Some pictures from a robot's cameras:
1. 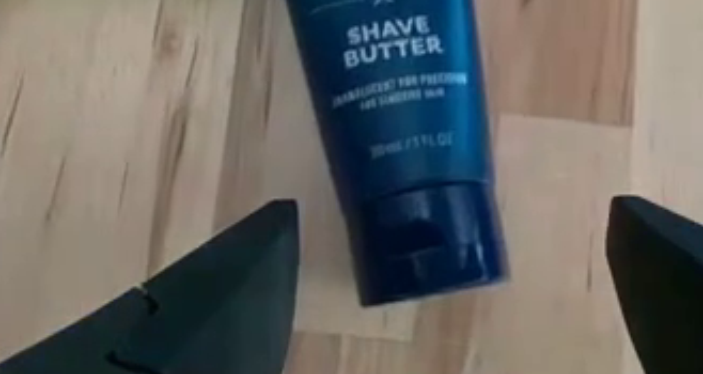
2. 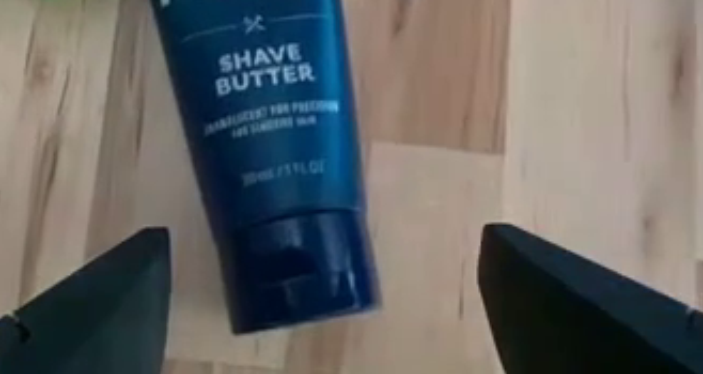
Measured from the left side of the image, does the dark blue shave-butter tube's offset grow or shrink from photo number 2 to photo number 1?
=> grow
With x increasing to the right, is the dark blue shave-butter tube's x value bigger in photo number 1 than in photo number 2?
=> yes
